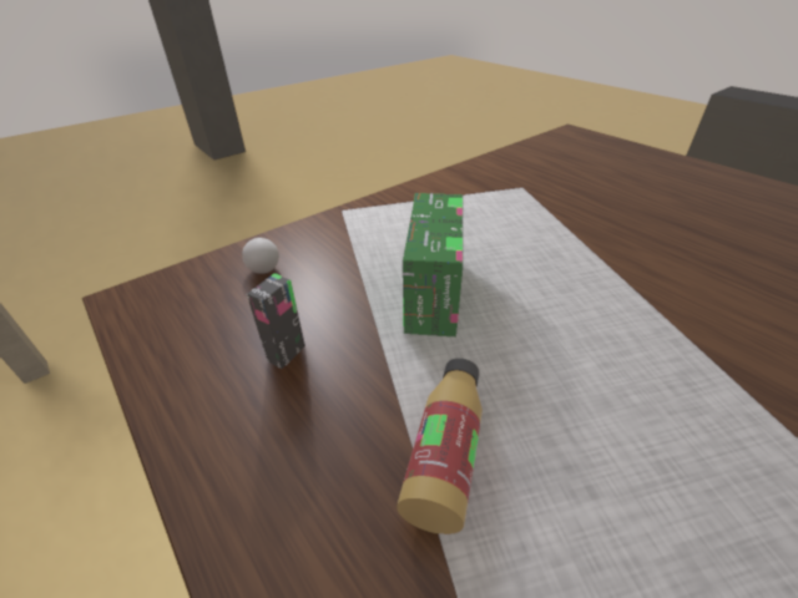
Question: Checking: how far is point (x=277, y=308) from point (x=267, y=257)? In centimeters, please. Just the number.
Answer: 15.2

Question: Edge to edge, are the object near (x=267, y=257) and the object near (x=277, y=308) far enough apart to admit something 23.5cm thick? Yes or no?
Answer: No.

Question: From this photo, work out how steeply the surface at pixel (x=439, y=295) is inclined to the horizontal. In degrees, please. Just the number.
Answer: 90

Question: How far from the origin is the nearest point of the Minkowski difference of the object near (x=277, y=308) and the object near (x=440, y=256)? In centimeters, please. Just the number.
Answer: 9.9

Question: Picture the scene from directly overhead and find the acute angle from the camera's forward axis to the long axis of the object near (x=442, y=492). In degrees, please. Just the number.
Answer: 17

